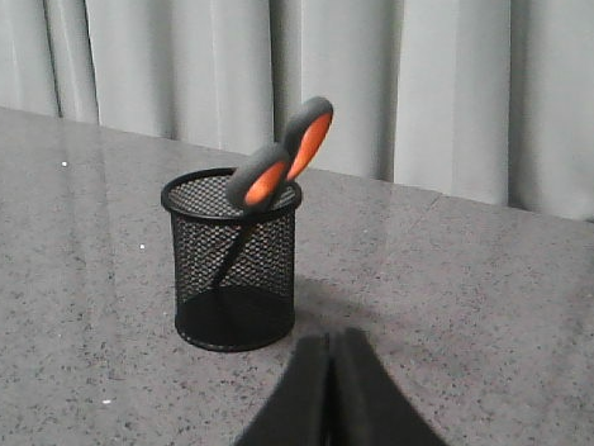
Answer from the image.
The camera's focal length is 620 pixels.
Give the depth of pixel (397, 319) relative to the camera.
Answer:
I'd estimate 44.3 centimetres.
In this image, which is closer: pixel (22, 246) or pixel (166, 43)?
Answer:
Pixel (22, 246) is nearer.
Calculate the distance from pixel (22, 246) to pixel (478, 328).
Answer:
The distance is about 37.0 centimetres.
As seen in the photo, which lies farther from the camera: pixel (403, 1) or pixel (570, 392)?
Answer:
Pixel (403, 1) is the farther one.
